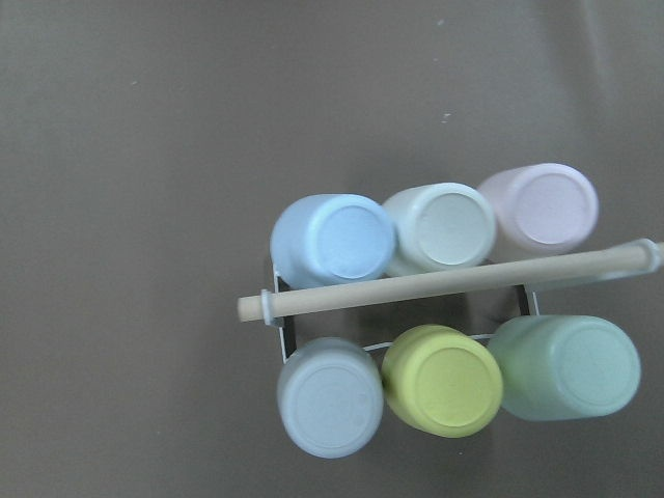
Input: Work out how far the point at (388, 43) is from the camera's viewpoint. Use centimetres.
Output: 48.5 cm
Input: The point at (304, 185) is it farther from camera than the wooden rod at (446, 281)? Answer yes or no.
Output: yes
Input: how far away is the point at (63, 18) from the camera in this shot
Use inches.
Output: 18.8 in
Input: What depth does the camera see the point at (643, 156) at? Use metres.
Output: 0.472 m
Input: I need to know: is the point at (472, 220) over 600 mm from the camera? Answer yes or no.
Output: no
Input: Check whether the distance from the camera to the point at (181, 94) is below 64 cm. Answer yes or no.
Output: yes
